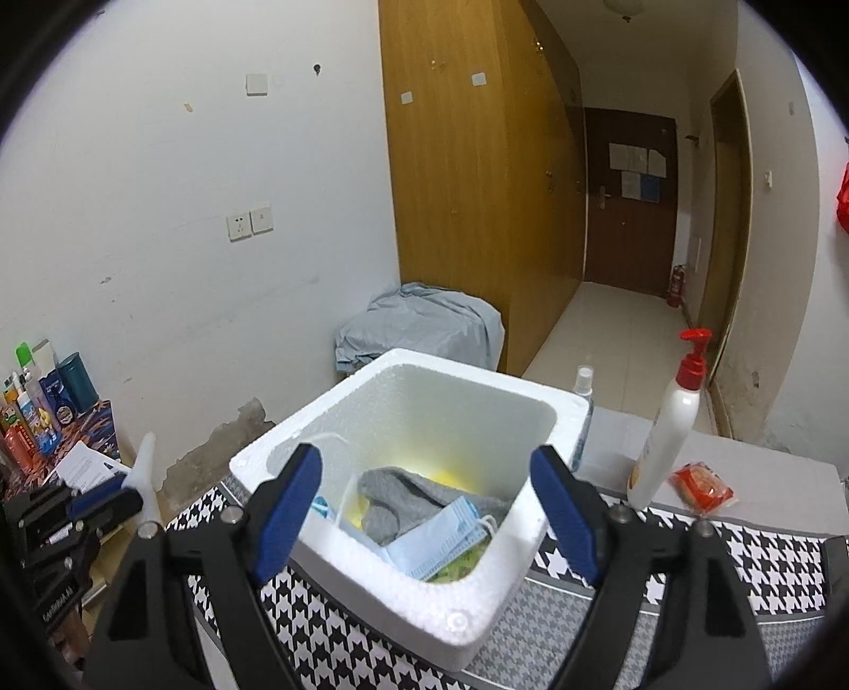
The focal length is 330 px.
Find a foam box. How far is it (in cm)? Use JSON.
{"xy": [429, 415], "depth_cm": 27.7}
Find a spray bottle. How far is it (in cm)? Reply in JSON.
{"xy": [679, 408], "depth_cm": 22.0}
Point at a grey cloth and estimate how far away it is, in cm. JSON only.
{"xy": [458, 327], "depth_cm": 124.9}
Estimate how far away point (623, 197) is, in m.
2.686
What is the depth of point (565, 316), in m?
2.570
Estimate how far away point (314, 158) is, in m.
1.024
